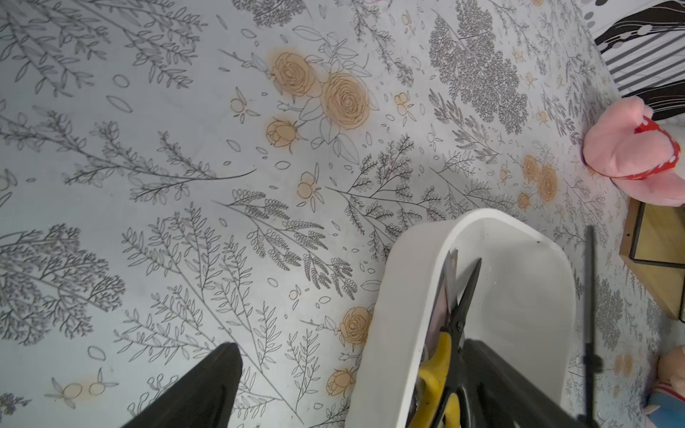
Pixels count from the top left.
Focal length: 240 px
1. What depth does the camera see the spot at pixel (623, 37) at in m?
Estimated at 0.353 m.
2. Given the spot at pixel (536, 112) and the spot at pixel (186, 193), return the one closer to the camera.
The closer one is the spot at pixel (186, 193).
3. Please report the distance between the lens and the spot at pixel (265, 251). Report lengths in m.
Estimated at 0.156 m.
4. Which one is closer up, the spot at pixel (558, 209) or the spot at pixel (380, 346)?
It looks like the spot at pixel (380, 346) is nearer.
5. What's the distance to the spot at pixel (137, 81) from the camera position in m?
Roughly 0.128 m from the viewpoint.
